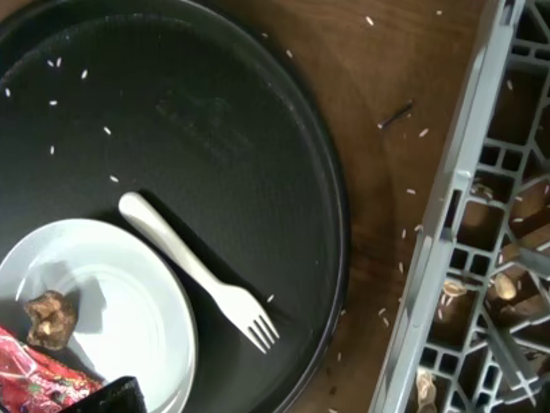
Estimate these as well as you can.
If the gripper moved sideways into the red wrapper, which side of the gripper, left or right, would lead into the contact, as the camera sees it?
[A] right
[B] left
-> B
To push the red wrapper off the nearer of the photo's left and right edges, which side of it do I poke, left or right?
[A] right
[B] left
-> A
